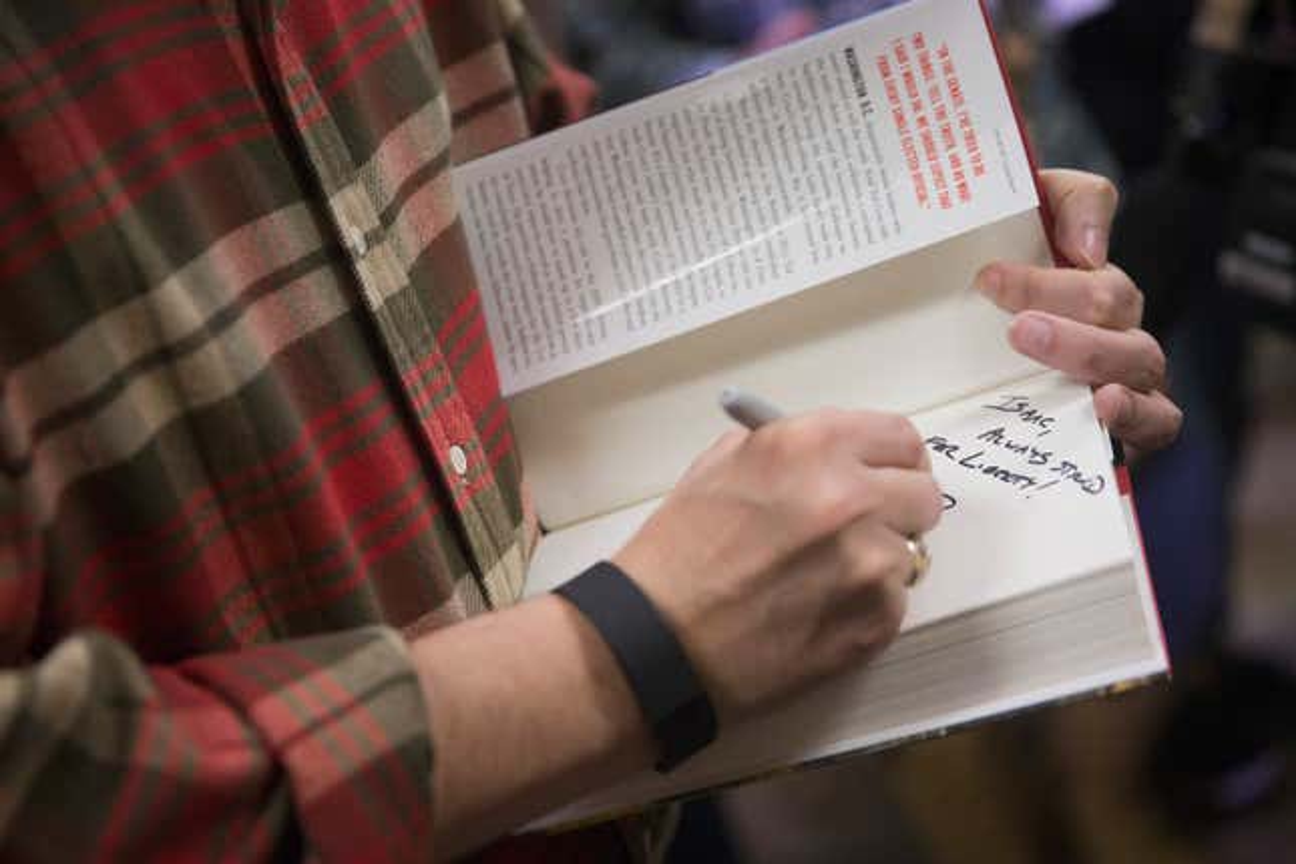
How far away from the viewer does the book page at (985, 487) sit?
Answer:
793 mm.
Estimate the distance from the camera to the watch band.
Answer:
708 mm.
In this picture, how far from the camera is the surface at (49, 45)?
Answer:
704 mm.
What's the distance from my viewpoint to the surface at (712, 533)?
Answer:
731 mm.
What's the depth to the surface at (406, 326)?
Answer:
799 mm.
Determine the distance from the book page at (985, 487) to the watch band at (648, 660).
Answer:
163 mm.
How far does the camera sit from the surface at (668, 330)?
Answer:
869 mm.
